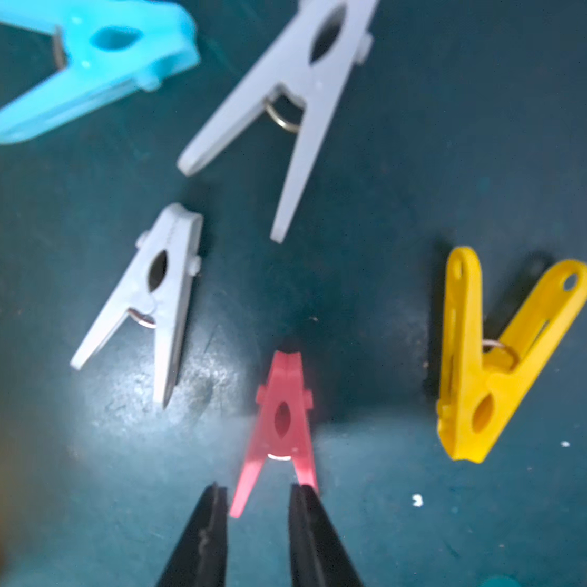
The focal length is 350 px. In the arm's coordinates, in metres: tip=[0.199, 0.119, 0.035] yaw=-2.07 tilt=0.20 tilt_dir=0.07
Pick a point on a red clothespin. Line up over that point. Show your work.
Red clothespin: pixel (281, 422)
Spot straight below the gripper: (264, 460)
Offset right in the picture: about 0.005 m
Offset up in the picture: about 0.013 m
Picture right, in the arm's axes = (cos(yaw), sin(yaw)) = (cos(-2.07), sin(-2.07)) = (-0.479, -0.878)
Picture up, in the arm's axes = (-sin(yaw), cos(yaw)) = (0.878, -0.479)
Move = offset right * picture right + offset up * picture up = 0.005 * (-0.479, -0.878) + 0.013 * (0.878, -0.479) = (0.009, -0.011) m
Goal = tip + move = (0.199, 0.119) + (0.009, -0.011) = (0.208, 0.108) m
Length of the move = sqrt(0.009^2 + (-0.011)^2) = 0.014 m
Lined up before moving (within 0.02 m)? 0.014 < 0.02, so yes
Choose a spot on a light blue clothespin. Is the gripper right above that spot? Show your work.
Light blue clothespin: pixel (106, 60)
Spot straight below the gripper: (264, 460)
Offset right in the picture: about -0.042 m
Offset up in the picture: about 0.106 m
Picture right, in the arm's axes = (cos(yaw), sin(yaw)) = (cos(-2.07), sin(-2.07)) = (-0.479, -0.878)
Picture up, in the arm's axes = (-sin(yaw), cos(yaw)) = (0.878, -0.479)
Move = offset right * picture right + offset up * picture up = -0.042 * (-0.479, -0.878) + 0.106 * (0.878, -0.479) = (0.113, -0.014) m
Goal = tip + move = (0.199, 0.119) + (0.113, -0.014) = (0.312, 0.105) m
Length of the move = sqrt(0.113^2 + (-0.014)^2) = 0.114 m
Lined up (within 0.02 m)? 0.114 >= 0.02, so no
